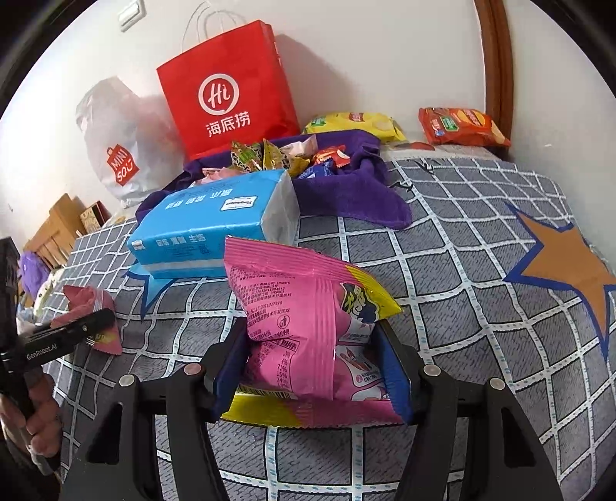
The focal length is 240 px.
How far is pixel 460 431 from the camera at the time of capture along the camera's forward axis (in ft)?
0.251

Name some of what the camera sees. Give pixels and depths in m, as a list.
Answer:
- red paper bag (231, 96): 0.329 m
- purple towel (347, 193): 0.211 m

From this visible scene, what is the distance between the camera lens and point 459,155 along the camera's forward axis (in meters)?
0.310

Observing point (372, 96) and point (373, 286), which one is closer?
point (373, 286)

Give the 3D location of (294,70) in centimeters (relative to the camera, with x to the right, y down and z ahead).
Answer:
(-3.8, -39.3, 37.1)

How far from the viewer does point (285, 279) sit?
0.100 meters

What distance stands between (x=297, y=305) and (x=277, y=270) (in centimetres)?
2.1

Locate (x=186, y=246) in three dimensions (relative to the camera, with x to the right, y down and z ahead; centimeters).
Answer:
(-10.0, -1.2, 16.9)

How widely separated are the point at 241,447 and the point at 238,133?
1.487ft

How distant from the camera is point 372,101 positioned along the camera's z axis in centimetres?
41.0

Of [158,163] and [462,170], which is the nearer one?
[462,170]

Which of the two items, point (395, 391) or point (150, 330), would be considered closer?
point (395, 391)

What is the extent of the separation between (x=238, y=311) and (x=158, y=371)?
0.259 feet

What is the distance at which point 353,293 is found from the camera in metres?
0.102

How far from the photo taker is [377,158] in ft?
0.765

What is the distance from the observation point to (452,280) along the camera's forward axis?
14.5 cm

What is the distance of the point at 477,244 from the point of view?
0.163 meters

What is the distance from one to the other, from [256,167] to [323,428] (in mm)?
351
